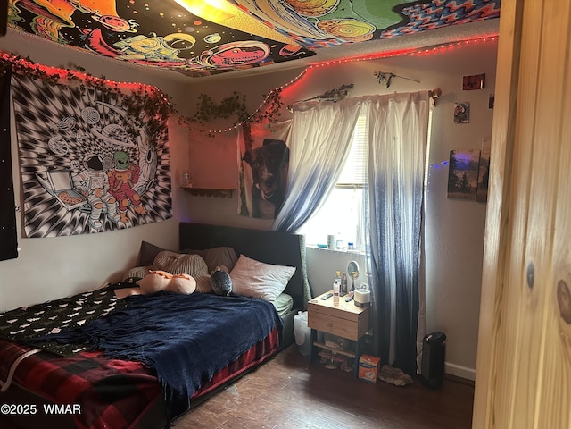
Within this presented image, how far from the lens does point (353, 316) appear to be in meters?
3.01

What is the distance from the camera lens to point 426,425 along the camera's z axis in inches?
98.4

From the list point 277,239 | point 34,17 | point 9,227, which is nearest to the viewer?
point 34,17

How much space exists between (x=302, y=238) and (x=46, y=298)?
7.50 feet

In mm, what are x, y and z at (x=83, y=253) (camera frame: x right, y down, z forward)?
(-1859, 357, 3570)

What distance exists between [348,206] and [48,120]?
8.77 ft

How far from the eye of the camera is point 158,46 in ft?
9.75

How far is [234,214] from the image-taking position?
13.9ft

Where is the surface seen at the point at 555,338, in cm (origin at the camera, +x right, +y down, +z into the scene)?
(37, 17, 53)

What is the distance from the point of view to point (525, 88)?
2.00 ft

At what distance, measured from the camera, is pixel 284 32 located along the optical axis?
2594mm

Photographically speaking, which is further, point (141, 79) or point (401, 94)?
point (141, 79)

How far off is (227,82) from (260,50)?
45.8 inches

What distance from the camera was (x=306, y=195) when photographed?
11.8 ft

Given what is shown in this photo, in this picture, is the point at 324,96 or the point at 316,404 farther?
the point at 324,96

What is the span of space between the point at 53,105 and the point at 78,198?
805 mm

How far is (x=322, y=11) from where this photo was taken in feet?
7.09

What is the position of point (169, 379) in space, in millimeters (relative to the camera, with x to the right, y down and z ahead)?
(-709, 1002, 2363)

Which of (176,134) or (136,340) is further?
(176,134)

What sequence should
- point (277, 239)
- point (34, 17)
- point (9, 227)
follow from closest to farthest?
point (34, 17)
point (9, 227)
point (277, 239)

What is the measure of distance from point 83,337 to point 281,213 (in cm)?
196

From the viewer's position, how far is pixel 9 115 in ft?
9.86

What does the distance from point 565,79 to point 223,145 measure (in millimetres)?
3916
